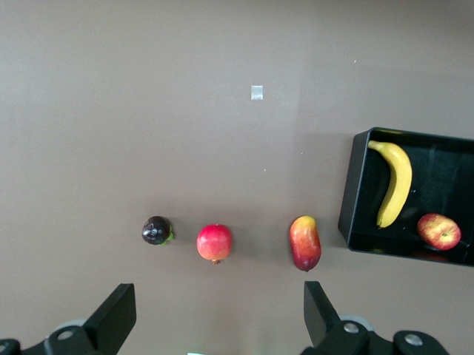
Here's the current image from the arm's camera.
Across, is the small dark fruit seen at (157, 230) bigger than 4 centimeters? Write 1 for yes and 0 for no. 1
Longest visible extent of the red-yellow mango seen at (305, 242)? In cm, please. About 11.4 centimeters.
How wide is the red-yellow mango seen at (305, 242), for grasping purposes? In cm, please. About 6.3 centimeters.
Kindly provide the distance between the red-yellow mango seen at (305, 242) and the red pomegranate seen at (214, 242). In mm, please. About 191 millimeters.
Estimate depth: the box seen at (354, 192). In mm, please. About 559 millimeters.
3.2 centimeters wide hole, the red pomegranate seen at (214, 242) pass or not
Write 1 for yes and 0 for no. 0
